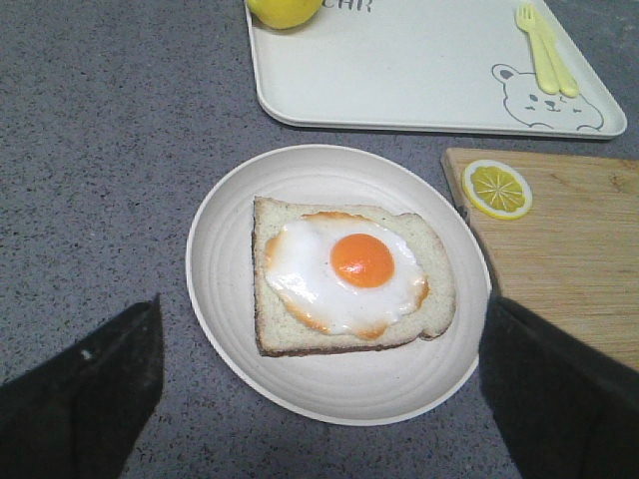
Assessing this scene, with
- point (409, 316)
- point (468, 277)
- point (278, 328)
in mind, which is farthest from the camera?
point (468, 277)

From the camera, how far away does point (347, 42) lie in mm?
487

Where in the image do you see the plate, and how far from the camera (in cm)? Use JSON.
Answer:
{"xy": [230, 249], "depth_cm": 32.4}

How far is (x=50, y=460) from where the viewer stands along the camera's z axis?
2.69 inches

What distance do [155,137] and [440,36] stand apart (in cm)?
32.9

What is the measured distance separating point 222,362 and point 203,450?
47 mm

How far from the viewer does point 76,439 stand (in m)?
0.073

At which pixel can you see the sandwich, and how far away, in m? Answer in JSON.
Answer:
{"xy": [344, 274], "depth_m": 0.307}

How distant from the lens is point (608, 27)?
2.066 ft

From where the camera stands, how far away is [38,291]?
0.285 m

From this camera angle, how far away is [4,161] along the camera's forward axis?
329mm

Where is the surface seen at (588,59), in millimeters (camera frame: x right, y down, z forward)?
(312, -184, 574)

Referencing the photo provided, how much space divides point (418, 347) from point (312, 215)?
0.111 meters

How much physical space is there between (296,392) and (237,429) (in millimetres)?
37

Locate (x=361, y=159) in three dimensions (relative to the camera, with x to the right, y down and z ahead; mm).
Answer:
(31, -44, 369)

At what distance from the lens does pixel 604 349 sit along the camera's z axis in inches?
12.96

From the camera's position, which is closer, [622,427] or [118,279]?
[622,427]

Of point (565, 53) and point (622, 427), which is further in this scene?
point (565, 53)

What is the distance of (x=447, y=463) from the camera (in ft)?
0.921
